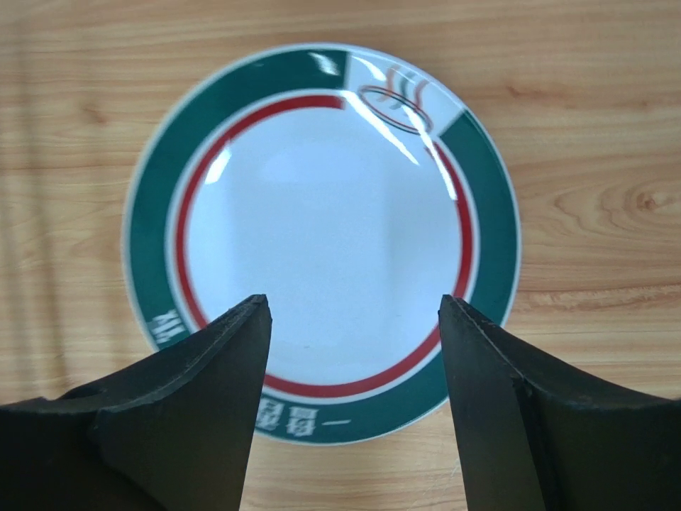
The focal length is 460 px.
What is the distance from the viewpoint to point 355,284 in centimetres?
24.5

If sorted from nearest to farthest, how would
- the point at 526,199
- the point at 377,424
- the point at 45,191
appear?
the point at 377,424
the point at 526,199
the point at 45,191

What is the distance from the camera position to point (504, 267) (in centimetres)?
22.0

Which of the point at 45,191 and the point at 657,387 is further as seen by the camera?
the point at 45,191

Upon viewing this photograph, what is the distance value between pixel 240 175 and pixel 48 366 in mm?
172

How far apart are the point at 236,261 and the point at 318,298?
0.162 ft

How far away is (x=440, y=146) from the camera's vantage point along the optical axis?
0.756ft

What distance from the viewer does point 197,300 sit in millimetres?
253

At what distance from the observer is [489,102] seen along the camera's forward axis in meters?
0.25

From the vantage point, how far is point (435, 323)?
0.24 m

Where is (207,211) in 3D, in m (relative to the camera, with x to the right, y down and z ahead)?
(-0.073, -0.024, 0.253)

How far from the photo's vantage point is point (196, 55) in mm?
267

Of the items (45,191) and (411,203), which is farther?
(45,191)

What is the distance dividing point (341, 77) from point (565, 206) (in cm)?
14.0

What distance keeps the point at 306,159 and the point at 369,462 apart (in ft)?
0.58

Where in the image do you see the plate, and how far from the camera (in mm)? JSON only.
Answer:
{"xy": [322, 213], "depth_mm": 247}

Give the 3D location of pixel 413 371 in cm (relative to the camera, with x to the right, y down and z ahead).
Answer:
(3.8, 5.9, 23.4)

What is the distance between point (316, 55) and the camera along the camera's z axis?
228 mm
